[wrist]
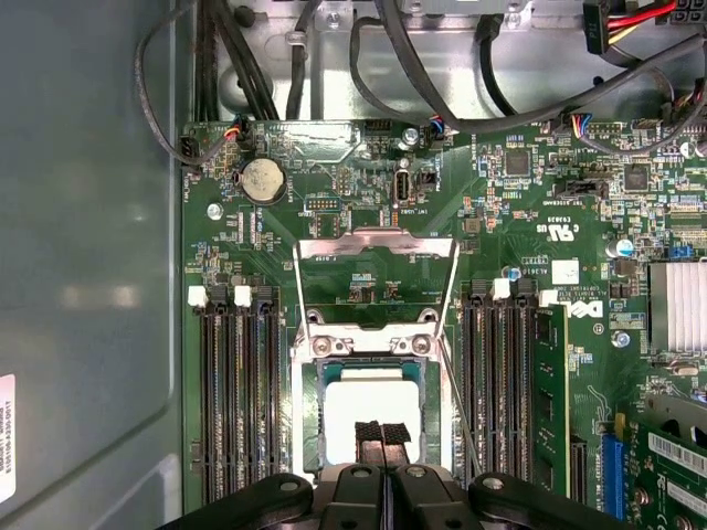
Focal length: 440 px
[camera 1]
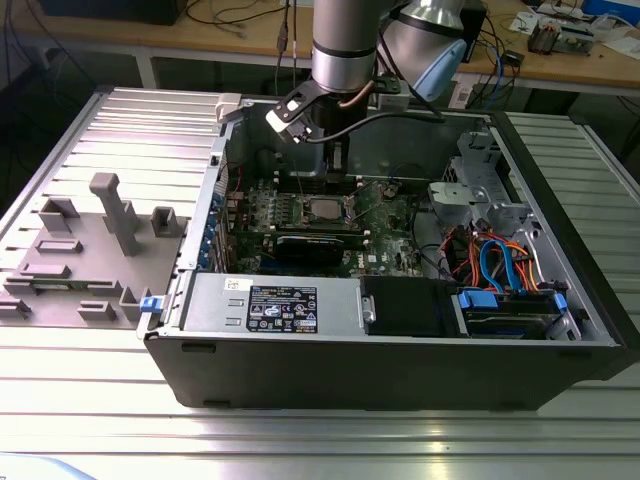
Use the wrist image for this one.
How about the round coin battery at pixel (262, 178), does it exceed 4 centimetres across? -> no
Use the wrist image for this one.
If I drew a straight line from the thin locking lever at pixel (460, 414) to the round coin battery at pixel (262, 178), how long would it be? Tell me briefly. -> That's roughly 14.5 centimetres.
